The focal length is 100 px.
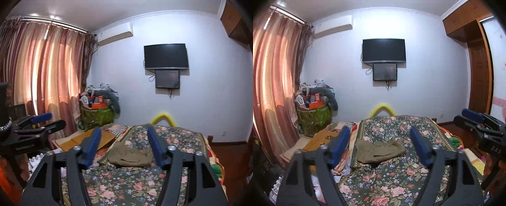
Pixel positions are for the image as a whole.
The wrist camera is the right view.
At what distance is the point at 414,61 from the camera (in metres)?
1.57

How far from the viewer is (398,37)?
147.6 cm

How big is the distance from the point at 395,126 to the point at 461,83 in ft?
6.64

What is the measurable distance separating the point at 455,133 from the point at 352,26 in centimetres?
292.3

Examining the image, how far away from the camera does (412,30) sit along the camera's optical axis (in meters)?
1.43

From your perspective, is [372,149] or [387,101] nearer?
[372,149]

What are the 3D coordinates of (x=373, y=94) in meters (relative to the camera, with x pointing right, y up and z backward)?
(-0.110, 0.127, -1.710)

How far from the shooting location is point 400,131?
0.86 m

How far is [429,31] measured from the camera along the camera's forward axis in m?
1.41

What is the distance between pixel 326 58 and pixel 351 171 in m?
1.88

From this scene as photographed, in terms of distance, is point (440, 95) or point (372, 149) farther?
point (440, 95)

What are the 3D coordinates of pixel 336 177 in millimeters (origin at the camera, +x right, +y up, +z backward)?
(-265, -464, -424)

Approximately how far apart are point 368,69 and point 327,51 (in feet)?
3.12

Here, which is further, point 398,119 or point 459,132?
point 459,132

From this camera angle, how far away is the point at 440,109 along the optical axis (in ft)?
5.88

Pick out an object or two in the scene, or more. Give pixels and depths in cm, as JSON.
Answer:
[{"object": "television screen", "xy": [384, 49], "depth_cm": 146.8}, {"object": "dark green bedspread", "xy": [395, 177], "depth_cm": 33.6}]

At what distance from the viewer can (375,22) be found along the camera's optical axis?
1394mm

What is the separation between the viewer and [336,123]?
1.14 metres
